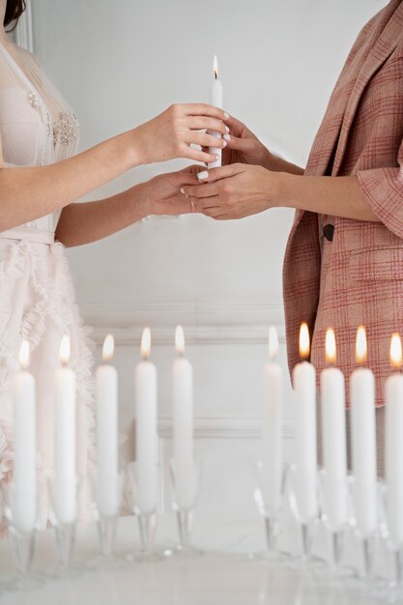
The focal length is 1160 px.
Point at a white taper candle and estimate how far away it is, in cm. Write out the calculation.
Position in the image: (24, 446)
Opposite edges: (24, 340), (24, 530)
Apparent size = 530 - 340 = 190 px
Physical size ≈ 19.7 cm
Distance from the camera = focal length · physical size / apparent size = 1160 · 19.7 / 190 = 120.3 cm
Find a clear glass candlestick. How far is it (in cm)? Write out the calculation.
Position in the image: (335, 532)
Opposite edges: (324, 470), (337, 578)
Apparent size = √((337 - 324)² + (578 - 470)²) = 109 px
Physical size ≈ 11.4 cm
Distance from the camera = focal length · physical size / apparent size = 1160 · 11.4 / 109 = 121.3 cm
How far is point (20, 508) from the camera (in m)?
1.201
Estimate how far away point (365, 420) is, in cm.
118.1
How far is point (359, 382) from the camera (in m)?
1.179
